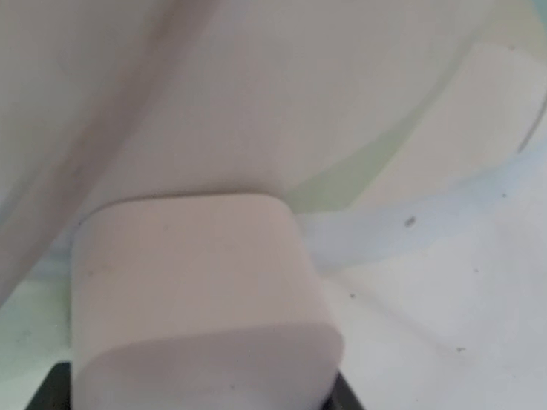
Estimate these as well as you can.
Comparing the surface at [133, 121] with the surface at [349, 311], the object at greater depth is the surface at [349, 311].
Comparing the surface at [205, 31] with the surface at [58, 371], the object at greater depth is the surface at [58, 371].
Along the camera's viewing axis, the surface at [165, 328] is 2.8 in out.
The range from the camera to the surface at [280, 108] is 3.2 in.
